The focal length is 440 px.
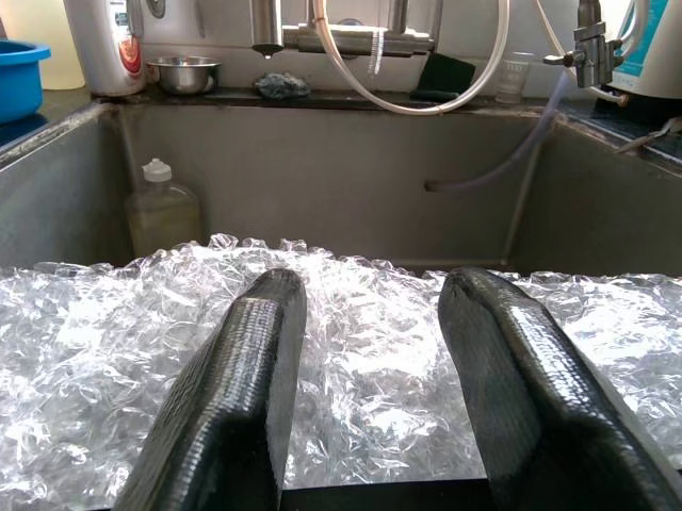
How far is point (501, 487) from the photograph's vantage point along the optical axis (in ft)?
0.28

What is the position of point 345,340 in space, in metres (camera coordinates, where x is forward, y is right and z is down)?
(0.118, 0.000, 0.024)

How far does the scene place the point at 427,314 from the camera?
0.13 m

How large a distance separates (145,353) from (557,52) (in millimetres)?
539

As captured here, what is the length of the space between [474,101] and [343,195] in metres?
0.21

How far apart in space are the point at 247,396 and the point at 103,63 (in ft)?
1.68

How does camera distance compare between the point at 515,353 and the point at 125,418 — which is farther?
the point at 125,418

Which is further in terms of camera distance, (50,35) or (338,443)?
(50,35)

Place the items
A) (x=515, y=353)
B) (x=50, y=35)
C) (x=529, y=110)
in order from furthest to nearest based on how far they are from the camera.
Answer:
1. (x=529, y=110)
2. (x=50, y=35)
3. (x=515, y=353)

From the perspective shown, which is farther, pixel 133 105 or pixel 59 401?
pixel 133 105

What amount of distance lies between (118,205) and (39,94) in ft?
0.43

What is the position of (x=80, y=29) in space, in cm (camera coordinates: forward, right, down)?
(43.1, -27.1, -23.0)

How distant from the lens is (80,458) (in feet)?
0.29

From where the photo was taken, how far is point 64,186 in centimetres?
37.5

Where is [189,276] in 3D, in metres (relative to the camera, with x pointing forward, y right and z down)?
(0.129, -0.047, 0.007)

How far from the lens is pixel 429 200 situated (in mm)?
586

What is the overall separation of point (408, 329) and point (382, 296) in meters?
0.01

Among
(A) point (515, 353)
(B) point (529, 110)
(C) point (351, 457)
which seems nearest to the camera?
(A) point (515, 353)

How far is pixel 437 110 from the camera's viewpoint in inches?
20.08

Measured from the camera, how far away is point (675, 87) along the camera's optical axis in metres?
0.45

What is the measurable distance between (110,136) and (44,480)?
46.0cm

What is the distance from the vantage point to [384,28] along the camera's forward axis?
19.74 inches

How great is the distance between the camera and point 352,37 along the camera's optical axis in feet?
1.59
